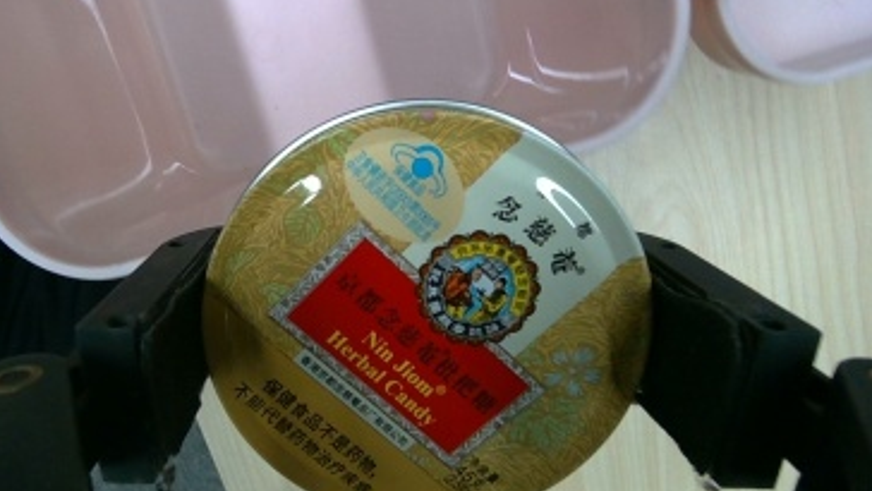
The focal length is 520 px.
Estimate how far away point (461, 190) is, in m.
0.067
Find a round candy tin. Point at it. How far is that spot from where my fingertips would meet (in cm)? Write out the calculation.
Where the fingertips would meet: pixel (406, 264), depth ≈ 11.2 cm
Round candy tin: pixel (427, 291), depth ≈ 7.0 cm
Ahead = object depth - fingertip depth = 7.0 - 11.2 = -4.2 cm
Right of the fingertips ≈ -0.1 cm
Down from the fingertips ≈ 0.0 cm
Total distance = sqrt(ahead^2 + right^2 + down^2) = sqrt((-4.2)^2 + (-0.1)^2 + 0.0^2) = 4.2 cm
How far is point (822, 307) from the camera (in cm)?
25.9
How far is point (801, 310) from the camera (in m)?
0.259
